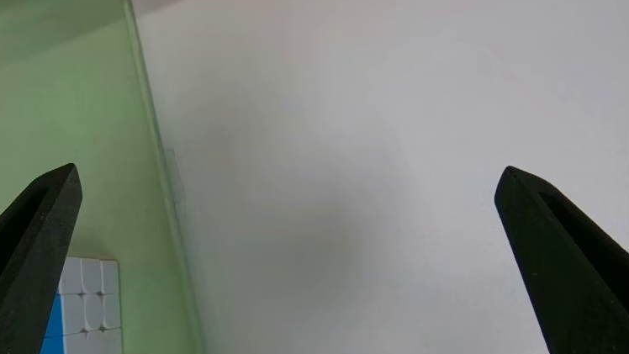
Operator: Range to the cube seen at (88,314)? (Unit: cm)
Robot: 25.3 centimetres
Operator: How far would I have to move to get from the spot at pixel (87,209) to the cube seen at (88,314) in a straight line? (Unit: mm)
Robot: 71 millimetres
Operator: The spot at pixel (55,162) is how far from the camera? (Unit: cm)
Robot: 30.8 centimetres
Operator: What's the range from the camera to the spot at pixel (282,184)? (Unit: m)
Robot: 0.287 metres
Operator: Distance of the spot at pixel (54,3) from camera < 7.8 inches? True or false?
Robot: false
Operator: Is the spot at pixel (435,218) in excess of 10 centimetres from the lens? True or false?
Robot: true
